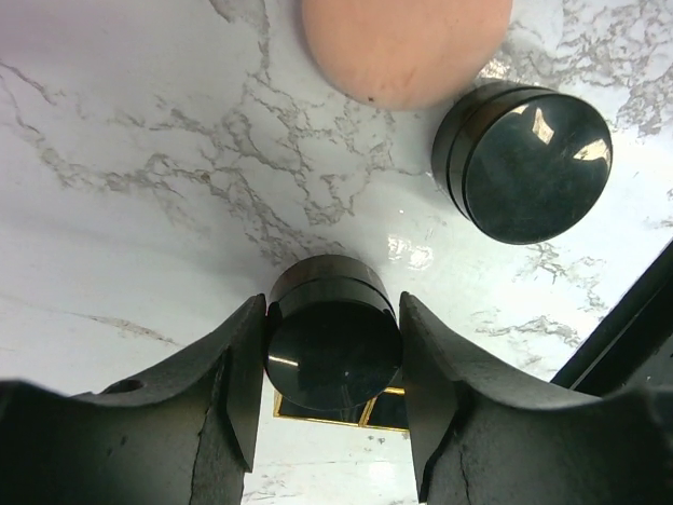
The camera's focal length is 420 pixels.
the peach puff at (404,40) distance to camera = 12.0 cm
distance from the surface at (180,317) to the small round black jar at (332,353) = 7.4 cm
the surface at (234,248) depth = 15.9 cm
